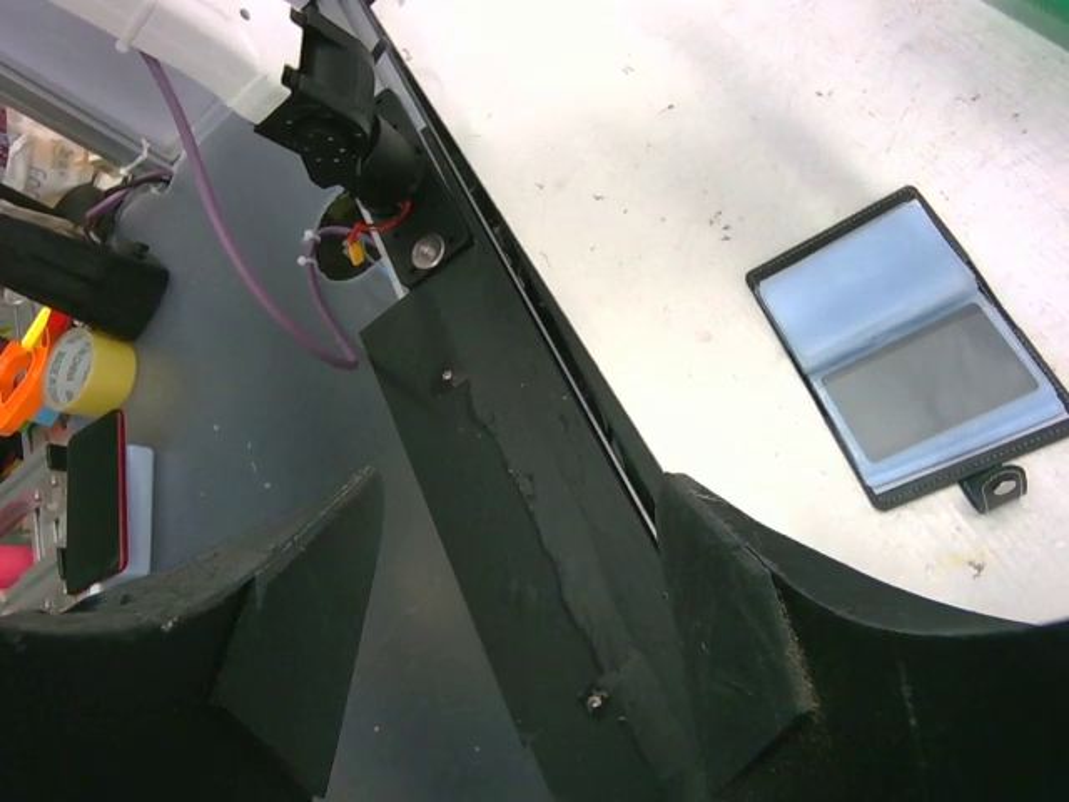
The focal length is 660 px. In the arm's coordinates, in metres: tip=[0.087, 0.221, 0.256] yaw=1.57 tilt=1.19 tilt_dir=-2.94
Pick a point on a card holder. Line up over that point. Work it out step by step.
Card holder: pixel (932, 391)
Spot straight below the gripper: (735, 543)
Error right in the picture ≈ 0.108 m
Error up in the picture ≈ 0.073 m
Picture right, in the arm's axes = (cos(yaw), sin(yaw)) = (cos(1.57), sin(1.57)) = (0.001, 1.000)
Picture up, in the arm's axes = (-sin(yaw), cos(yaw)) = (-1.000, 0.001)
Move = error right × picture right + error up × picture up = 0.108 × (0.001, 1.000) + 0.073 × (-1.000, 0.001) = (-0.073, 0.108) m
Target = tip + move = (0.087, 0.221) + (-0.073, 0.108) = (0.014, 0.329) m
Distance to move = √((-0.073)² + 0.108²) = 0.130 m
Lined up before moving (within 0.02 m)? 0.130 ≥ 0.02, so no
